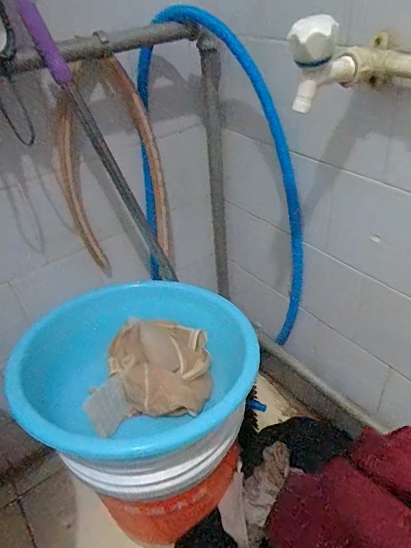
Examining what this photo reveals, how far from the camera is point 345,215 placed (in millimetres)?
609

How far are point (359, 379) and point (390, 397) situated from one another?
0.199ft

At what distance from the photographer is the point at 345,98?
1.719 feet

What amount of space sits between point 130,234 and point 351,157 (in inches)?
16.85

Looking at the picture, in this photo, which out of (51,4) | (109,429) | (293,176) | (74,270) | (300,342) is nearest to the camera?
(51,4)

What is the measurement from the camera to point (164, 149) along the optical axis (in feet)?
2.505

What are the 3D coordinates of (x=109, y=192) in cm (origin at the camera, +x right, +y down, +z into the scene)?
(-16.8, -14.4, 72.4)

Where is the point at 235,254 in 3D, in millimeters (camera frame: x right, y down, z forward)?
(66, -43, 902)

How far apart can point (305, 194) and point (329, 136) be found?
0.339ft

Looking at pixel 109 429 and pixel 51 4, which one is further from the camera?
pixel 109 429

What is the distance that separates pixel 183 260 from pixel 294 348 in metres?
0.304

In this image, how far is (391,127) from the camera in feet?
1.637

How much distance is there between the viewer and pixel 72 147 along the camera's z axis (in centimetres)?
62.8

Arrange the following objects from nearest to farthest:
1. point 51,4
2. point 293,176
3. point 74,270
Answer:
1. point 51,4
2. point 293,176
3. point 74,270

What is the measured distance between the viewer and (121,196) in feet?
2.447

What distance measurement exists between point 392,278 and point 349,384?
0.264 metres

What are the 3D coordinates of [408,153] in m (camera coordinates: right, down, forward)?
(0.245, -0.146, 0.499)

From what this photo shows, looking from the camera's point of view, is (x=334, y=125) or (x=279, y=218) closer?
(x=334, y=125)

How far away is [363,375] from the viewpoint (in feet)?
2.412

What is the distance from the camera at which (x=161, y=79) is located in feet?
2.266

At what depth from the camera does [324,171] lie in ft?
1.982

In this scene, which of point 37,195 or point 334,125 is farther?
point 37,195
